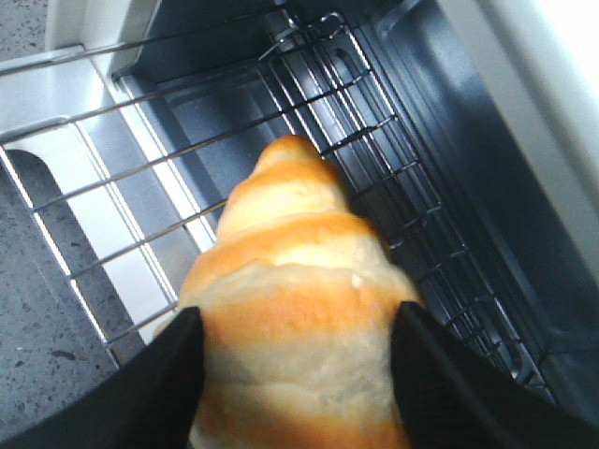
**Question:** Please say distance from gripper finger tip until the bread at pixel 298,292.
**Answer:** It measures 0.014 m.

